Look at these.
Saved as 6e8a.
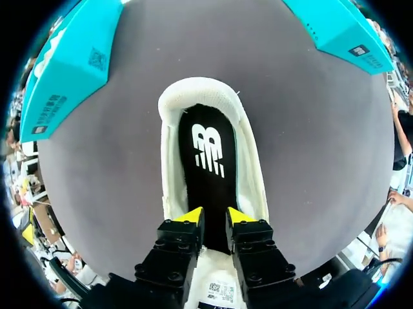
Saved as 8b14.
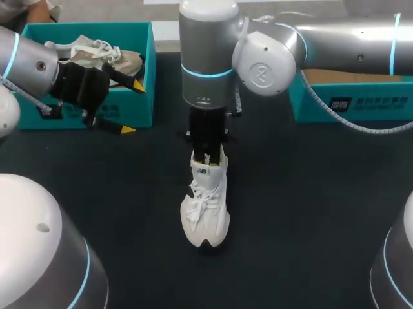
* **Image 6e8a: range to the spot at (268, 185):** 192 mm
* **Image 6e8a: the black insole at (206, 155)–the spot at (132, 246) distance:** 277 mm
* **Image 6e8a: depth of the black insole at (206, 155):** 143 mm
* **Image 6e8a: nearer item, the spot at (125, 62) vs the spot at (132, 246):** The spot at (125, 62)
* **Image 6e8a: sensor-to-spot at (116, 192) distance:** 191 mm
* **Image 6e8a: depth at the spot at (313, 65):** 157 mm
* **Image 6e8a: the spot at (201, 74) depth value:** 164 mm
